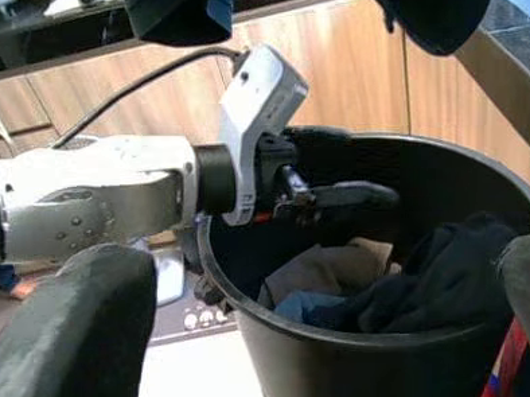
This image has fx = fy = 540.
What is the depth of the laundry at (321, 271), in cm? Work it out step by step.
Physical size ~ 13.2 cm
Endpoints: (265, 281), (387, 261)
Size in the image = sqrt((387 - 265)**2 + (281 - 261)**2) = 124 px
Depth = focal length * physical size / size in the image = 540 * 13.2 / 124 = 57.5 cm
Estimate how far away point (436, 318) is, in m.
0.37
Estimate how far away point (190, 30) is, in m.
0.57
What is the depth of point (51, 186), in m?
0.28
